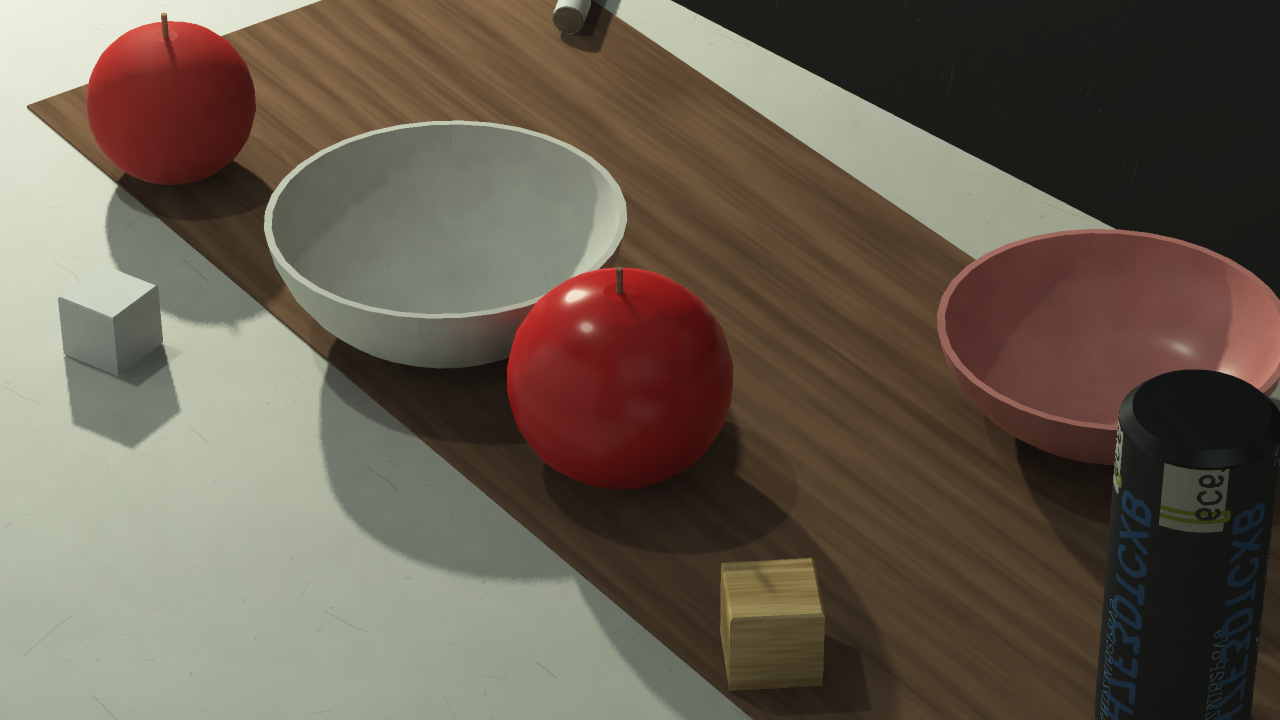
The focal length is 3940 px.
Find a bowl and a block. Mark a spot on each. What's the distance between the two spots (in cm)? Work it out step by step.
Bowl: at (440, 236), depth ≈ 159.0 cm
Block: at (772, 624), depth ≈ 135.5 cm
Gap in the image plane ≈ 18.9 cm
Depth gap = 159.0 - 135.5 = 23.5 cm
Straight-line distance = sqrt(gap in the image plane^2 + depth gap^2) = sqrt(18.9^2 + 23.5^2) = 30.2 cm
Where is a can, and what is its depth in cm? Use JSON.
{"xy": [1187, 549], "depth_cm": 127.9}
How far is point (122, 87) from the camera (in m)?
1.602
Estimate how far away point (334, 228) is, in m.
1.572
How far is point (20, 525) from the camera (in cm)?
145.2
